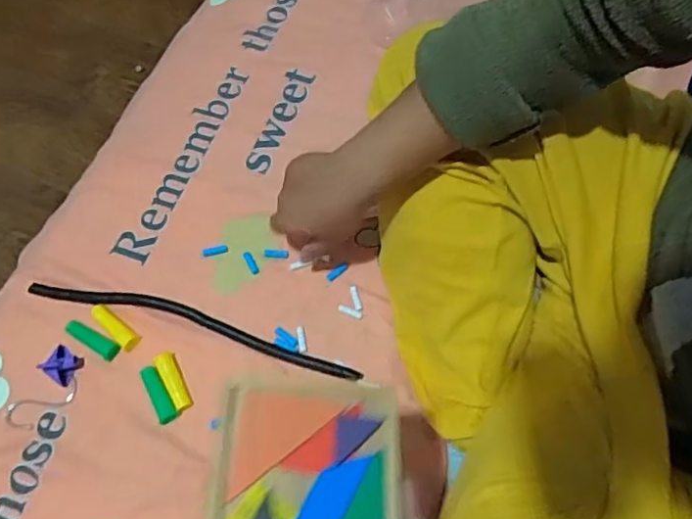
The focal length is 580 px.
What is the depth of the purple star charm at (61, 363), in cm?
56.9
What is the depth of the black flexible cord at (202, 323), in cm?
59.5
